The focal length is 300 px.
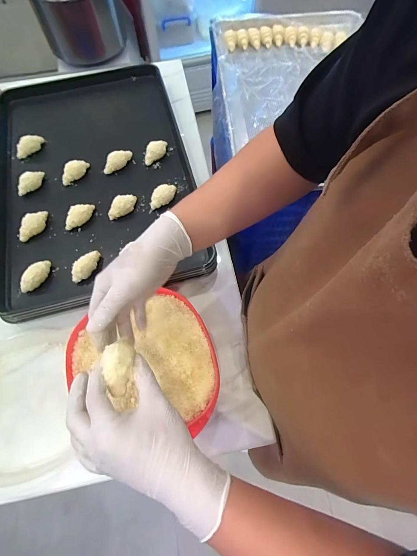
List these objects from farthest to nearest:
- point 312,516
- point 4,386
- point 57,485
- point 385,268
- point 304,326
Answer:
point 4,386
point 57,485
point 312,516
point 304,326
point 385,268

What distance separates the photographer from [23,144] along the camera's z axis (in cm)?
66.7

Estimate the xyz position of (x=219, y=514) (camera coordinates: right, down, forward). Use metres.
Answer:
(0.009, 0.199, 0.249)

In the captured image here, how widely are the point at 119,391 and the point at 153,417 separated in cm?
5.0

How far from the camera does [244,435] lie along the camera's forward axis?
1.544ft

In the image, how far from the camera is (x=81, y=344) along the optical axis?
0.46 m

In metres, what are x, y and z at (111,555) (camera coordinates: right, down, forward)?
(-0.362, 1.041, 1.114)

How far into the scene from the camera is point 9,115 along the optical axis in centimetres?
74.2

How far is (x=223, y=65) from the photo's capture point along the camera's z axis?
2.333ft

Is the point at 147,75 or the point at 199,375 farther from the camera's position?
the point at 147,75

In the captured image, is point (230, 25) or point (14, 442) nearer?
point (14, 442)

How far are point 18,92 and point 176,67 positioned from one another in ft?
1.39

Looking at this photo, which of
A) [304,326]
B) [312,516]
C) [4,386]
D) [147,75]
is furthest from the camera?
[147,75]

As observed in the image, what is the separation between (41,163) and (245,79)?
529mm

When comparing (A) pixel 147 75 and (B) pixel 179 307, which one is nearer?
(B) pixel 179 307

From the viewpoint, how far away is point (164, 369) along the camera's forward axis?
0.43 metres

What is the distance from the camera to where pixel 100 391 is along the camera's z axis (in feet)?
0.95

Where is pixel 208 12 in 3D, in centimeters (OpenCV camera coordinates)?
(0.2, -161.3, 179.4)

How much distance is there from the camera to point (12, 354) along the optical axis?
519 millimetres

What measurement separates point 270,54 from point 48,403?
95.4cm

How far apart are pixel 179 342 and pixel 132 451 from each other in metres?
0.19

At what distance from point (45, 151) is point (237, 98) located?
46.6 cm

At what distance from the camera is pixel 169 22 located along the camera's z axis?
67.50 inches
